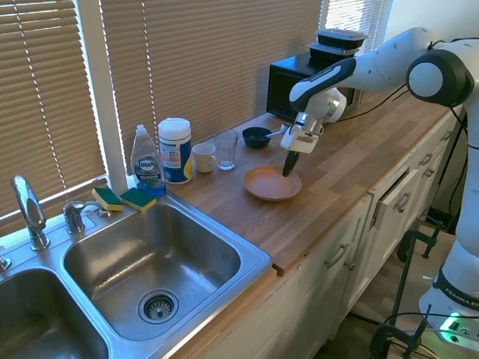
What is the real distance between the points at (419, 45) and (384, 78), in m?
0.104
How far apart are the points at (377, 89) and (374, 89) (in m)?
0.008
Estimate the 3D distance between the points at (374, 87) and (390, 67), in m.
0.076
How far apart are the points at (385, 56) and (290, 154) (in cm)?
46.8
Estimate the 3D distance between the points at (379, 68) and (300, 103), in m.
0.246
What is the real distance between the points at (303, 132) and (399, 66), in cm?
40.4
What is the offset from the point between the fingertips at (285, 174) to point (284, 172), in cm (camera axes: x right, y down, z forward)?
-0.8, -0.9, -0.6
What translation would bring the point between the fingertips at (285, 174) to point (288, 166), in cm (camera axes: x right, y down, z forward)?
0.4, -2.8, -2.1
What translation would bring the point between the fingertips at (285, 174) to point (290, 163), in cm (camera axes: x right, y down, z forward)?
0.9, -4.0, -2.7
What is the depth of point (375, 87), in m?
0.878
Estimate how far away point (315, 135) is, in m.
1.217
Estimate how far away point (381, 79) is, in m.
0.847
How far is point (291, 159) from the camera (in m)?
1.209
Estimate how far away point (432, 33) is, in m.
0.756
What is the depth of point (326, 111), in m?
1.056
